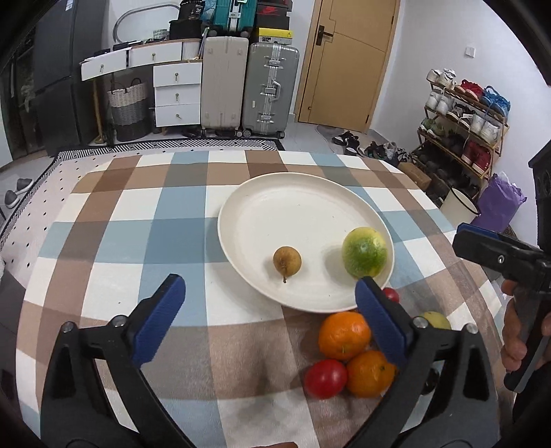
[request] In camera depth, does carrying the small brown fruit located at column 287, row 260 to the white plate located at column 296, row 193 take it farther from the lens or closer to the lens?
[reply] Farther.
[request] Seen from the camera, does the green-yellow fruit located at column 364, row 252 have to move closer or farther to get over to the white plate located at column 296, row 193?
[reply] Farther.
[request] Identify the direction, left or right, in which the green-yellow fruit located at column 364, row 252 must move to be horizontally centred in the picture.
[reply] Left.
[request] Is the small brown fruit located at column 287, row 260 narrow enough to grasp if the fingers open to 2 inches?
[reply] Yes.
